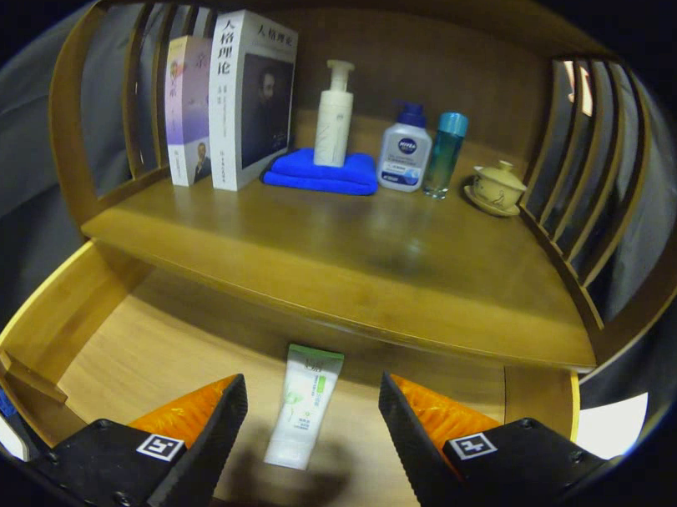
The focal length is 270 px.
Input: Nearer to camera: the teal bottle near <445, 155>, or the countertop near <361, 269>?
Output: the countertop
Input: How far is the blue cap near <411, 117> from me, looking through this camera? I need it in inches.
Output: 11.2 inches
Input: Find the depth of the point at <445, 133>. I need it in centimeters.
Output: 29.3 centimeters
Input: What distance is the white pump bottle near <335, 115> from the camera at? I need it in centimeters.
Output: 30.3 centimeters
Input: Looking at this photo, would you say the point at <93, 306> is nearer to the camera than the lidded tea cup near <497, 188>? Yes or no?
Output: yes
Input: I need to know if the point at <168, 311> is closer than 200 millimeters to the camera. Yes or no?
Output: no
